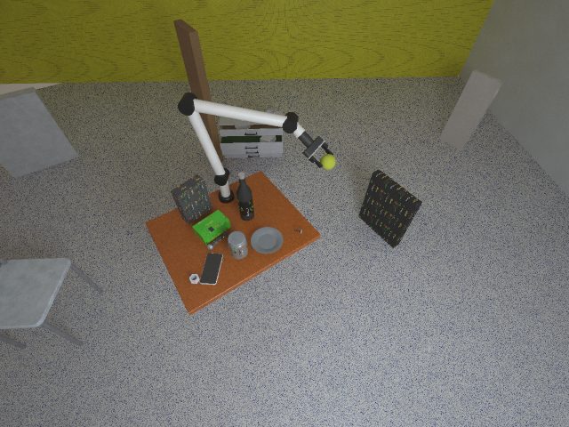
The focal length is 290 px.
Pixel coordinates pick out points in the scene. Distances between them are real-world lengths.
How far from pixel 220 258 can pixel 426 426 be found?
1564 mm

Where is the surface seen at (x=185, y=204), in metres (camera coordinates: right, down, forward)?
(-0.487, -0.046, 1.424)

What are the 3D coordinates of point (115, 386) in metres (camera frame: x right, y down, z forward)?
(-1.062, 1.084, 1.816)

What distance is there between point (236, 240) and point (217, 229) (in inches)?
7.15

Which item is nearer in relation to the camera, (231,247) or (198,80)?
(231,247)

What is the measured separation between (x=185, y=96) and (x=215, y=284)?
813mm

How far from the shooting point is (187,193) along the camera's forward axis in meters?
1.394

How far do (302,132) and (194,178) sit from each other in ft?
1.906

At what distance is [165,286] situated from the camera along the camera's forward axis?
2245 mm

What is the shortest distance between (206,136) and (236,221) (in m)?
0.463

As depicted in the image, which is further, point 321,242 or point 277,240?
point 321,242

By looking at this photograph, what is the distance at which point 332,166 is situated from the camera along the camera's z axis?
1.333 meters

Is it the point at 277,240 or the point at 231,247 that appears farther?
the point at 277,240

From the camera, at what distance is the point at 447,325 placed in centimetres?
206.8

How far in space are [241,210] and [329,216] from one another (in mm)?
1366

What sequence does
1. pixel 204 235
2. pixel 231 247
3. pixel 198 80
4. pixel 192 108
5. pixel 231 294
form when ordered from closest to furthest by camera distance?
pixel 192 108 < pixel 231 247 < pixel 204 235 < pixel 231 294 < pixel 198 80

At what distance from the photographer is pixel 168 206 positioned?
9.046ft

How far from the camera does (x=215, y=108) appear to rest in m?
1.212

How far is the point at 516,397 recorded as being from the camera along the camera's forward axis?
179.2cm

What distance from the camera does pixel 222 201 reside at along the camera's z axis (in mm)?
1607

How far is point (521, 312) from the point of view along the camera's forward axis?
212.8 centimetres

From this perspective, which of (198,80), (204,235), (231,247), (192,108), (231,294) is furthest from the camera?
(198,80)

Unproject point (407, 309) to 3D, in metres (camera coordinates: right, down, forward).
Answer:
(0.910, 0.706, 2.140)
